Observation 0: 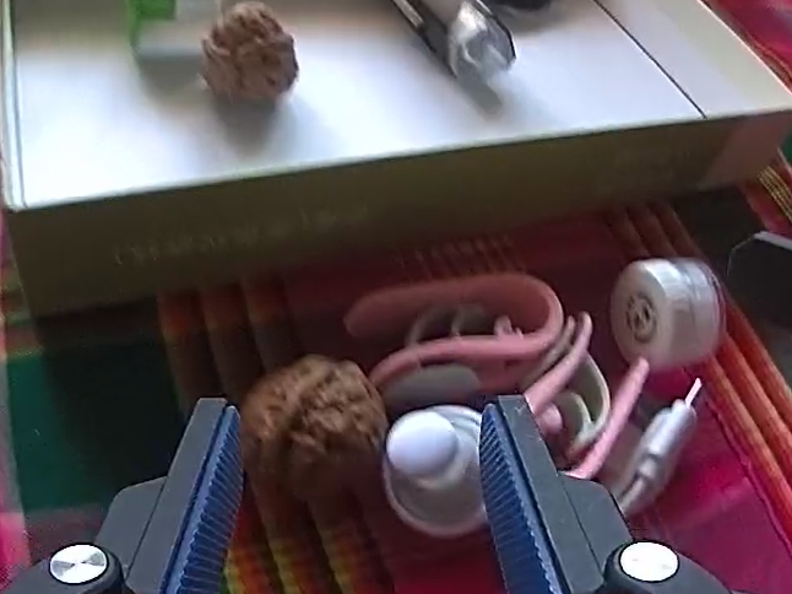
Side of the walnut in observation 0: left.
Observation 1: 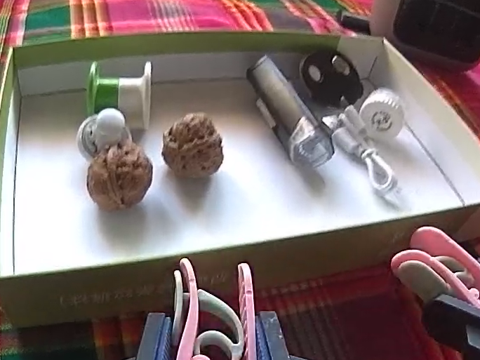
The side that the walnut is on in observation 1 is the left.
